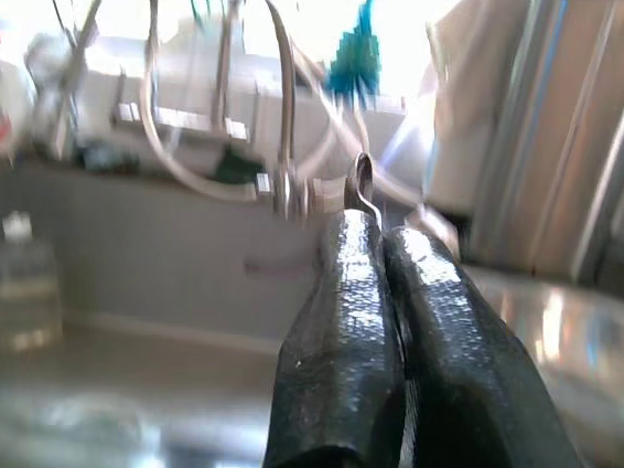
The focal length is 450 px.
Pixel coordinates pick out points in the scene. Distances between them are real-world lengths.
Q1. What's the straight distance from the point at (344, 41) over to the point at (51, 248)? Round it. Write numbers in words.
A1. seventeen inches

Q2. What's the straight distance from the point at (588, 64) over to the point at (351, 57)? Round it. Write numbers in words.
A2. eight inches

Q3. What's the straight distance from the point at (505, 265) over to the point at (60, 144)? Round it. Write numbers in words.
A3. twenty-two inches

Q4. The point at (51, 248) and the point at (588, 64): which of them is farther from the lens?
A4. the point at (51, 248)

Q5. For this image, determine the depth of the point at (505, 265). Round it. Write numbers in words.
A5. fifteen inches

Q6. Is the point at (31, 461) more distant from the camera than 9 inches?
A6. yes

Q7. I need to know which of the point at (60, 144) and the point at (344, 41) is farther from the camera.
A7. the point at (60, 144)

